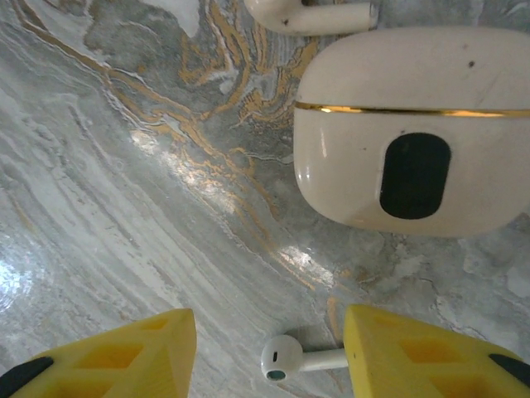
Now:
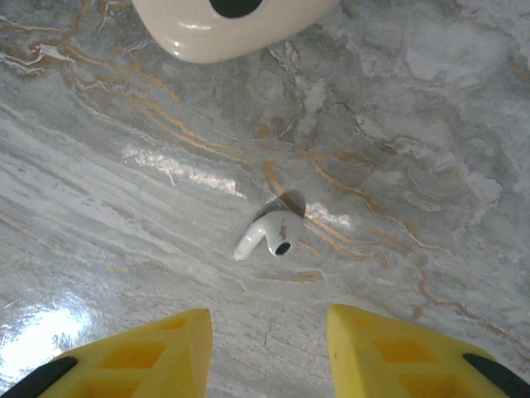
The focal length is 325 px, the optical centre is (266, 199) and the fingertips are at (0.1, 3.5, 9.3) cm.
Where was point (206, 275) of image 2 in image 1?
[220, 361]
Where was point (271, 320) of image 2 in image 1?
out of view
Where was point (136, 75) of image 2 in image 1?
[245, 177]
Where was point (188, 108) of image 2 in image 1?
[282, 224]
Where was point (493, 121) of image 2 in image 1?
out of view
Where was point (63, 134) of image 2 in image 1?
[142, 191]
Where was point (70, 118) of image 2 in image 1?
[158, 182]
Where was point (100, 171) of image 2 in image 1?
[162, 235]
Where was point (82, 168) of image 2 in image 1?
[145, 226]
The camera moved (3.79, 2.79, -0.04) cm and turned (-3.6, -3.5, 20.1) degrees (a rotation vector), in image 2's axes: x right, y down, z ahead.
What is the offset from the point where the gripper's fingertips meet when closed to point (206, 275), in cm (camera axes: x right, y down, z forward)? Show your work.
Same point in image 1: (220, 361)
Lens distortion: small
Corrected for the turn = (220, 361) rotated by (3.6, 3.5, -20.1) degrees = (294, 339)
Parallax in x = 294 - 206 = 88 px
Pixels from centre = 294 - 266 = 28 px
Depth = (focal length * move right - pixels from centre * move ahead) / parallax = (325 * 3.79 - 28 * (-0.04)) / 88 = (1231.75 - (-1.12)) / 88 = 1232.87 / 88 = 14.0 cm
Right of the camera = (x - centre x) * depth / focal length = (206 - 266) * 14.0 / 325 = -2.6 cm
Down from the camera = (y - centre y) * depth / focal length = (275 - 199) * 14.0 / 325 = 3.3 cm
Offset = (right, down, depth) - fingertips = (-2.6, 3.3, 14.0) - (0.1, 3.5, 9.3) = (-2.7, -0.2, 4.7) cm
If I closed now, would that point be between the fingertips? no
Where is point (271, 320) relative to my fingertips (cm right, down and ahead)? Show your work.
Same point in image 1: out of view, so can't triangulate
Depth by eye: about 14.7 cm
Right of the camera = (x - centre x) * depth / focal length = (271 - 266) * 14.7 / 325 = 0.2 cm
Down from the camera = (y - centre y) * depth / focal length = (320 - 199) * 14.7 / 325 = 5.5 cm
Offset = (right, down, depth) - fingertips = (0.2, 5.5, 14.7) - (0.1, 3.5, 9.3) = (0.1, 2.0, 5.4) cm
If I closed now, would that point be between the fingertips? no
